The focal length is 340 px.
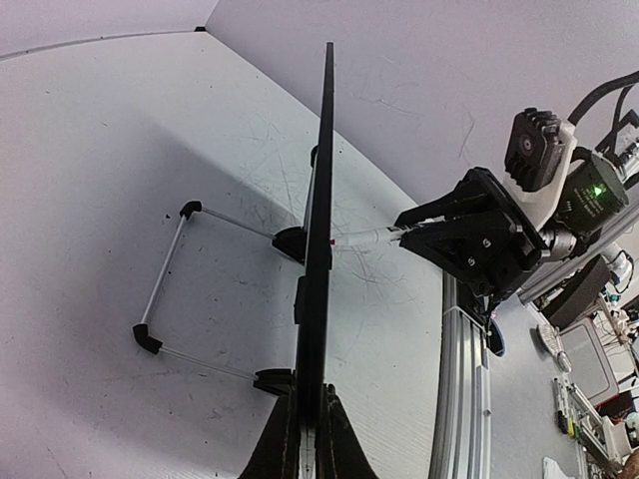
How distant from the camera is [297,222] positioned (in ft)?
1.395

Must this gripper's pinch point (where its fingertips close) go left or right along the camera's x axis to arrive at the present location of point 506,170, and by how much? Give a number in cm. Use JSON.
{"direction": "right", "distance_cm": 14.3}

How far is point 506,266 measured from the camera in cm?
22.9

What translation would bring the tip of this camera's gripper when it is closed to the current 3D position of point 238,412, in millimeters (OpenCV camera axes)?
(-56, 86, 139)

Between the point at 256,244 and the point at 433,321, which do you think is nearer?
the point at 256,244

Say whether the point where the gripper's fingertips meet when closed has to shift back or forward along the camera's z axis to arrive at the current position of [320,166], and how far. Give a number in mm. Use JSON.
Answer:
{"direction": "forward", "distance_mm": 24}

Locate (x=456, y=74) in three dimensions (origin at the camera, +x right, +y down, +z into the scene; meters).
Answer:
(0.293, -0.319, 0.589)

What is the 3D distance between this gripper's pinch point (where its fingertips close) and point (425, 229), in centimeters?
16.1

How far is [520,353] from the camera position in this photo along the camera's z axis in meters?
0.586

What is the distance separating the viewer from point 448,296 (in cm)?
53.9

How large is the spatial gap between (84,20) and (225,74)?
281mm

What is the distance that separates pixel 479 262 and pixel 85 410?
299 millimetres

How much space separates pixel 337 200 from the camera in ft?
1.712

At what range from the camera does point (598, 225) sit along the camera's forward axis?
0.217 metres

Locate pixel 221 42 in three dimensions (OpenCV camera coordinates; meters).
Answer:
(-0.204, -0.434, 0.673)

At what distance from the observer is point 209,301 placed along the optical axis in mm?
282

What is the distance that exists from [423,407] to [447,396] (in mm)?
48

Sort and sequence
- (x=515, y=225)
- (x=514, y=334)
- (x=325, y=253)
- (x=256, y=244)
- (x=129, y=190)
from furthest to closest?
(x=514, y=334) > (x=256, y=244) > (x=129, y=190) > (x=515, y=225) > (x=325, y=253)

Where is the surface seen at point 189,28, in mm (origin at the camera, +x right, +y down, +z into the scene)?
(-283, -477, 659)

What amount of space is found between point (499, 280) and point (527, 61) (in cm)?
55.5

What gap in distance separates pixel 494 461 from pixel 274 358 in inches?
13.88

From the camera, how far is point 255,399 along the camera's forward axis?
24.8cm

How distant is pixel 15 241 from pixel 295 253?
0.276m

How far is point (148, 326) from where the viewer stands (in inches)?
9.18

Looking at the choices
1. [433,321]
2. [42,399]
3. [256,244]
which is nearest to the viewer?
[42,399]

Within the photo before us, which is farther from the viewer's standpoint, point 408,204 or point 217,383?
point 408,204

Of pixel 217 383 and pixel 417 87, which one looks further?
pixel 417 87
